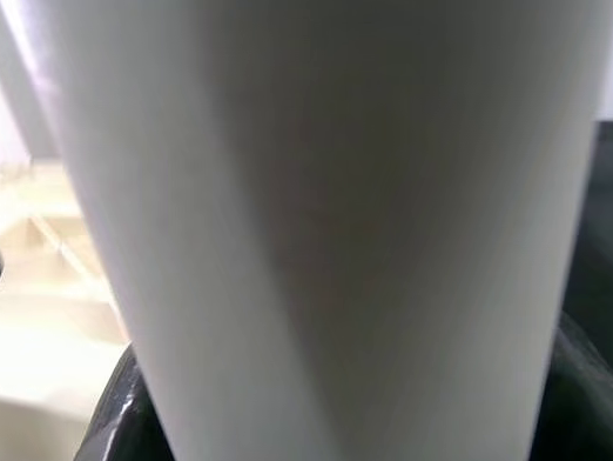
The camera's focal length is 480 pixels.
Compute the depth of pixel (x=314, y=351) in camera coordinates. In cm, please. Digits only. 5.1
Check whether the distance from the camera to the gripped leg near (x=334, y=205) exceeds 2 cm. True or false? true
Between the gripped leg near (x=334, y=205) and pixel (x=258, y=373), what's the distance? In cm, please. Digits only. 2.2
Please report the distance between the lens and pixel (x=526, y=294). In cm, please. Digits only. 5.4
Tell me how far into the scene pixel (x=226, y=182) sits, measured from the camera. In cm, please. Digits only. 4.4
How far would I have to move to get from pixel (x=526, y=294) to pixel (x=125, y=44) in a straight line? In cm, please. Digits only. 4.8
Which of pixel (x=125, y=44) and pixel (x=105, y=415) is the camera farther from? pixel (x=105, y=415)
